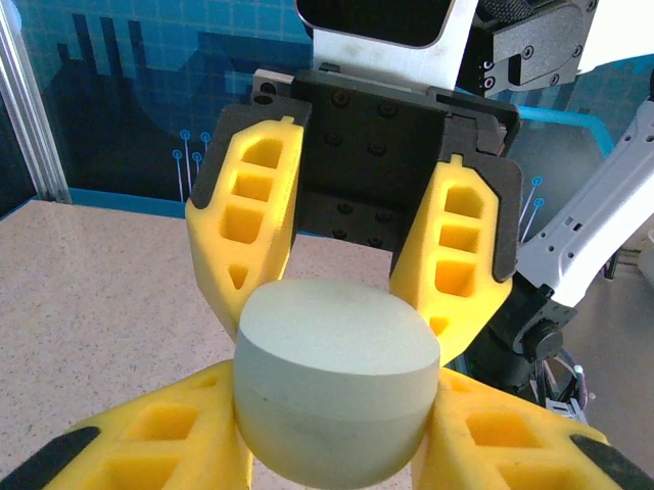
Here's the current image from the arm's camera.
1. the depth at pixel 208,130?
67.6cm.
2. What's the range from the camera to pixel 356,142?
14.0cm.
3. how far away is pixel 554,391 from the camera in this shot
47.3cm.
4. So how far away from us is pixel 177,387 in this picture?
7.3cm.
5. For this image, is pixel 388,55 less than 8cm away from the camera? Write 1 for yes and 0 for no.
0
6. From where this photo was taken, how far away is pixel 35,303?
50.7cm.
